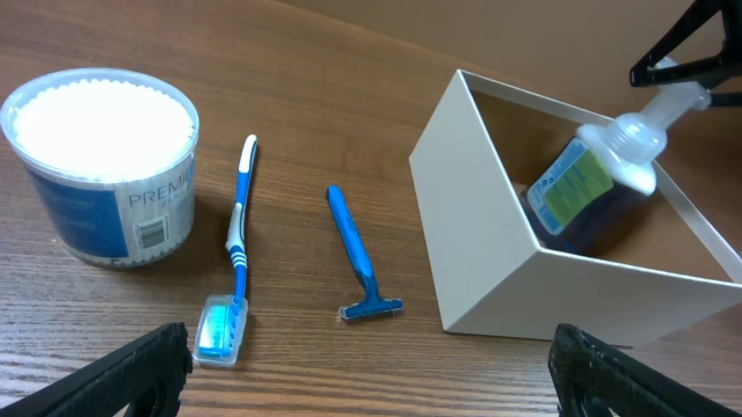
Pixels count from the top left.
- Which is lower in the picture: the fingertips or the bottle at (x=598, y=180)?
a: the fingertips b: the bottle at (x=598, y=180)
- a
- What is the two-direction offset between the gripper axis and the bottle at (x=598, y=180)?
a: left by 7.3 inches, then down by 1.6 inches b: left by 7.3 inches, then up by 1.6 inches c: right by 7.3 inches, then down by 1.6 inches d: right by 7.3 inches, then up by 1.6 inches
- c
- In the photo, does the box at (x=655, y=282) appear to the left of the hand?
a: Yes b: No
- b
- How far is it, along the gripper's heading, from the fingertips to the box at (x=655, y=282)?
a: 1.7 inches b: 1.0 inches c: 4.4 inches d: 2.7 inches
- c
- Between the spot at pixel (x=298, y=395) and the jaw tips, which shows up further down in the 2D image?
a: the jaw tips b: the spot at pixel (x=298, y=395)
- b
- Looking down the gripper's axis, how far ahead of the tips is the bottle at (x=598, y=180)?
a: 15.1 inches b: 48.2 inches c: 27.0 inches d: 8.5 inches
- d
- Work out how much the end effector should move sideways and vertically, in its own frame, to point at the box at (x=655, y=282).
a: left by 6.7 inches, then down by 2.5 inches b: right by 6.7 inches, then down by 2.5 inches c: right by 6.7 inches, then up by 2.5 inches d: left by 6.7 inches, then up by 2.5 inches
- b
